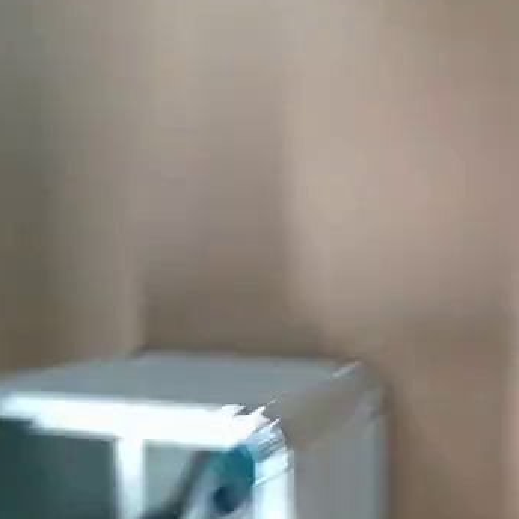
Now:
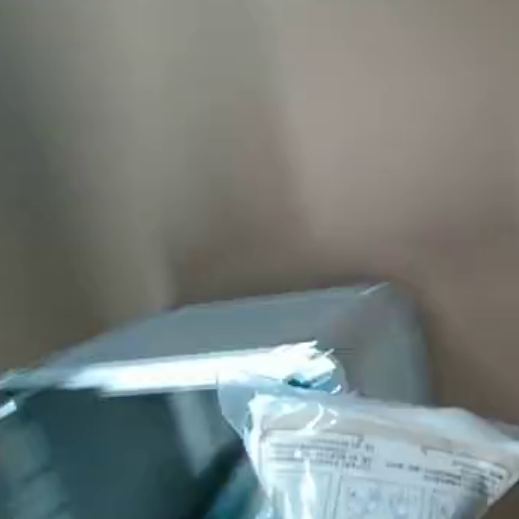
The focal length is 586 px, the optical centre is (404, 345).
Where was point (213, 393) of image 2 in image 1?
[150, 449]
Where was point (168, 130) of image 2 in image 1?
[173, 177]
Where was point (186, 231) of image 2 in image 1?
[168, 278]
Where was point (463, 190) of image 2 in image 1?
[455, 286]
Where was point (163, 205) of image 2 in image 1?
[151, 249]
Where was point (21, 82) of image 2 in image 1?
[42, 108]
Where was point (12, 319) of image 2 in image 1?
out of view
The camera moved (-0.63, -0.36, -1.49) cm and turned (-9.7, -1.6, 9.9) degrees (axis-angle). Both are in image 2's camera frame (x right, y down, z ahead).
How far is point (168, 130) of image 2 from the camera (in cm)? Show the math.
Same point in image 1: (173, 177)
Lens distortion: small
With the camera's turn undone = (173, 177) rotated by (9.7, 1.6, -9.9) degrees = (143, 111)
Shift in x = 143 − 168 = -25 px
Pixels from centre = 143 − 404 = -261 px
Depth = (focal length × move right − pixels from centre × move ahead) / shift = (586 × (-0.63) − (-261) × (-1.49)) / (-25) = (-369.18 − 388.89) / (-25) = -758.07 / (-25) = 30.3 cm
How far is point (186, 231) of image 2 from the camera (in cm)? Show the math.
Same point in image 1: (168, 278)
Lens distortion: small
With the camera's turn undone = (168, 278) rotated by (9.7, 1.6, -9.9) degrees = (164, 218)
Shift in x = 164 − 186 = -22 px
Pixels from centre = 164 − 404 = -240 px
Depth = (focal length × move right − pixels from centre × move ahead) / shift = (586 × (-0.63) − (-240) × (-1.49)) / (-22) = (-369.18 − 357.6) / (-22) = -726.78 / (-22) = 33.0 cm
